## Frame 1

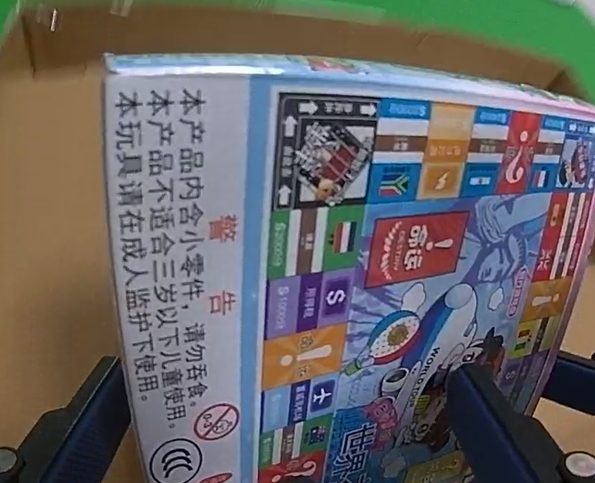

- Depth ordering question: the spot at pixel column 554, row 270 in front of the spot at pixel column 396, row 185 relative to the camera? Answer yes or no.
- No.
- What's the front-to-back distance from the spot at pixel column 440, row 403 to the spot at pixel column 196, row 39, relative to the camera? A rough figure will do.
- 17 centimetres.
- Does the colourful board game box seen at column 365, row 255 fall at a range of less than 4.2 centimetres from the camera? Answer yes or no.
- No.
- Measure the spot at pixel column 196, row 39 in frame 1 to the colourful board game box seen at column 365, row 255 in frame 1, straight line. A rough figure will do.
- 25 centimetres.
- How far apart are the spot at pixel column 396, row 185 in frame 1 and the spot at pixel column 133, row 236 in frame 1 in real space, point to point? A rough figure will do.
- 5 centimetres.
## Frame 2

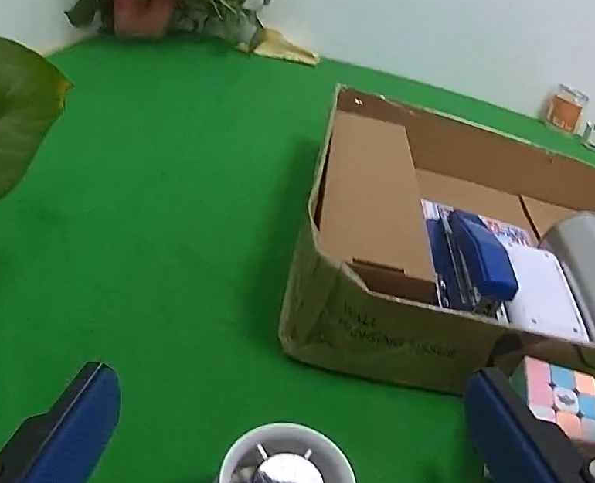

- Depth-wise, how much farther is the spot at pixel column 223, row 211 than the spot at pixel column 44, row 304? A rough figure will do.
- 14 centimetres.
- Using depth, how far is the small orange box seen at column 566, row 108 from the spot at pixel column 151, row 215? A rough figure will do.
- 102 centimetres.
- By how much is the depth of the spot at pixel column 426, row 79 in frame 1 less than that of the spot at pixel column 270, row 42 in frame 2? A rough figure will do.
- 93 centimetres.
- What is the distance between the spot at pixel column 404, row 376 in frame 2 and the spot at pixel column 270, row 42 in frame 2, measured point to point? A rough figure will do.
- 90 centimetres.
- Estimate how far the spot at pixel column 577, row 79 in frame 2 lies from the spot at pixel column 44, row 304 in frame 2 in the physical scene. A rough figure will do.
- 121 centimetres.
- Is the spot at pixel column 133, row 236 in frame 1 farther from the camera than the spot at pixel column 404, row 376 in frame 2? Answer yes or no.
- No.
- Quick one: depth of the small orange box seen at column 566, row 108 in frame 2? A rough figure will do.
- 100 centimetres.
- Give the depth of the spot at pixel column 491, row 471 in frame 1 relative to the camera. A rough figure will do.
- 9 centimetres.
